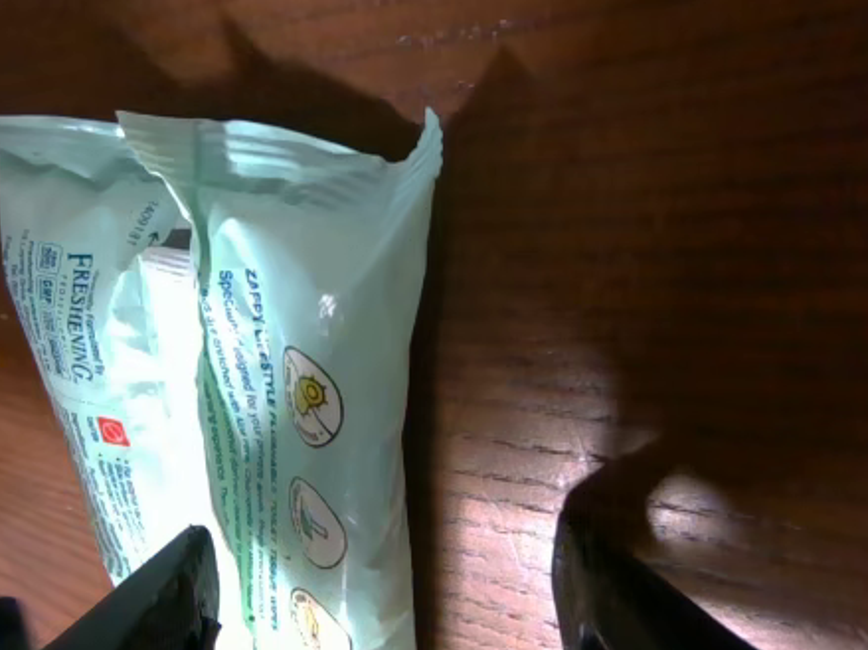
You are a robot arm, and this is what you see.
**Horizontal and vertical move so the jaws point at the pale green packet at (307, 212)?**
Left 0.3 in; up 2.1 in

